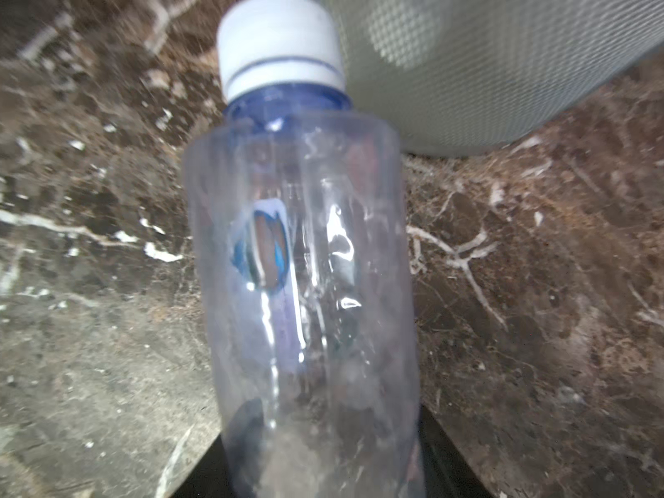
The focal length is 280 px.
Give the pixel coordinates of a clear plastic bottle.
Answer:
(301, 280)

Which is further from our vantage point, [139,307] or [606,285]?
[606,285]

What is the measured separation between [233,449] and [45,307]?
16.0 centimetres

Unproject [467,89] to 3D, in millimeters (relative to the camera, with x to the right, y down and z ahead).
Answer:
(59, -65, 125)

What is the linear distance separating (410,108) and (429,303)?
102mm

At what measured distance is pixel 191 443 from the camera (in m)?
0.14

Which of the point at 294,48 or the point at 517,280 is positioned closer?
the point at 294,48

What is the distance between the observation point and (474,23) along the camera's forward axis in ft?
0.32

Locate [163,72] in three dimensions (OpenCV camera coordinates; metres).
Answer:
(-0.105, -0.103, 0.176)

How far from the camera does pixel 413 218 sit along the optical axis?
0.17m

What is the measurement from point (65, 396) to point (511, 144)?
29.7 centimetres

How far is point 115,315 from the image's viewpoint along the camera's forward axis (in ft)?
0.50

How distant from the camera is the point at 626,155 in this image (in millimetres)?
195

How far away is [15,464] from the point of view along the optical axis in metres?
0.14

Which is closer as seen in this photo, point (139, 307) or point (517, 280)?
point (139, 307)

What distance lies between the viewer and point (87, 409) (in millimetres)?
144

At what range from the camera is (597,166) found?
0.19m

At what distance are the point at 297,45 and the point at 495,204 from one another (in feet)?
0.54
